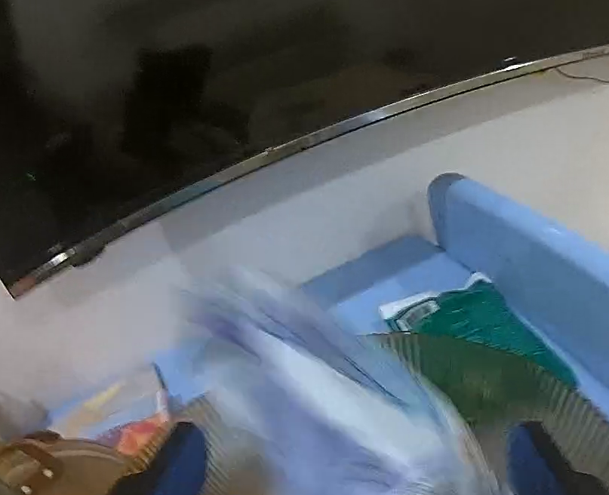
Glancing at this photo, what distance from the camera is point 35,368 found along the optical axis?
42.7 centimetres

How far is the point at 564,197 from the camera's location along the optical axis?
0.545 metres

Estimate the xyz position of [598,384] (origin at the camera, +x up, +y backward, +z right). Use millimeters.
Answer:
(-90, -262, 201)

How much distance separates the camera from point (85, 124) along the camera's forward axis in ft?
0.869

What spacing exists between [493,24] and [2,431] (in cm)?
64.6

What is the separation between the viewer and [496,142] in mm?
483

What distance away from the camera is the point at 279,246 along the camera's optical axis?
462 mm

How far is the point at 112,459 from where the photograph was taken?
0.293 meters

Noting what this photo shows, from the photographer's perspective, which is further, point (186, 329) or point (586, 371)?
point (186, 329)

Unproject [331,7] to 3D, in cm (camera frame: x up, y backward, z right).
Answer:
(15.9, -27.7, 1.4)

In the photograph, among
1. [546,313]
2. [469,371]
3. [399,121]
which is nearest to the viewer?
[469,371]

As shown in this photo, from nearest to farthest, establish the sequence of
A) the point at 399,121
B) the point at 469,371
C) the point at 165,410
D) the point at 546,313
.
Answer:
the point at 469,371 → the point at 546,313 → the point at 165,410 → the point at 399,121

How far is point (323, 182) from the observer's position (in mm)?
449

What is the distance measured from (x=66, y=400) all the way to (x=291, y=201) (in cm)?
32.5

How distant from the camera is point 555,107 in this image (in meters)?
0.484

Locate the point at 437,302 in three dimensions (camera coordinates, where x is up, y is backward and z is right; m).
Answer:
(-0.044, -0.365, 0.108)

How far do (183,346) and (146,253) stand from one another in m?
0.103

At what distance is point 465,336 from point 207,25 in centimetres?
27.9

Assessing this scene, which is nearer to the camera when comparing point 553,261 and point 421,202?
point 553,261

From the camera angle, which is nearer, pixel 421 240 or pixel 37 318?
pixel 37 318

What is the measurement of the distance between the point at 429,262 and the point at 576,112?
0.294 meters

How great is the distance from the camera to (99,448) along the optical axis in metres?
0.291

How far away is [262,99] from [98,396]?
0.332 metres
